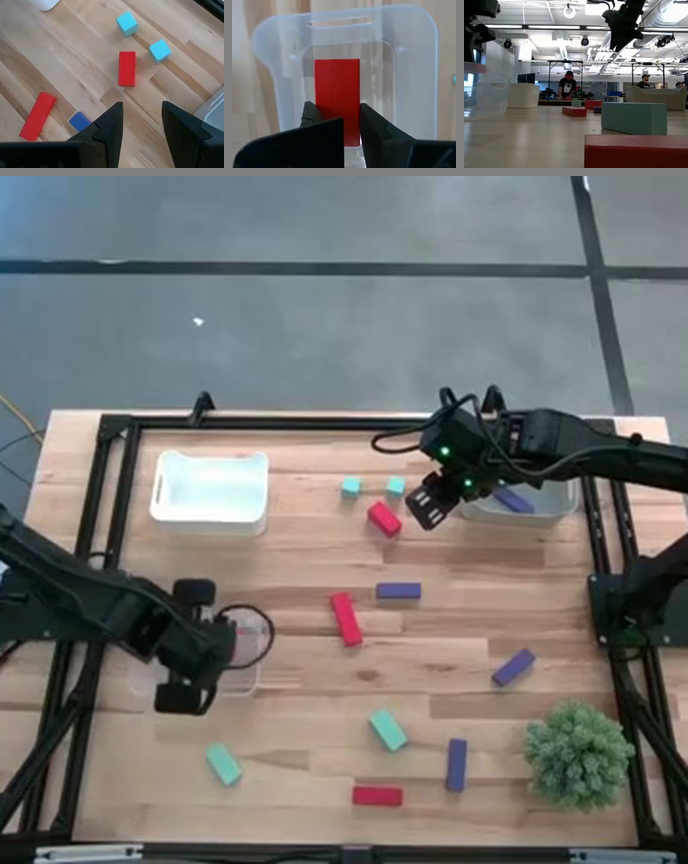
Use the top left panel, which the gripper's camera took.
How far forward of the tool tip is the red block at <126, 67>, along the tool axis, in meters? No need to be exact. That'd be 0.18 meters.
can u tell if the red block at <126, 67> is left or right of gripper left
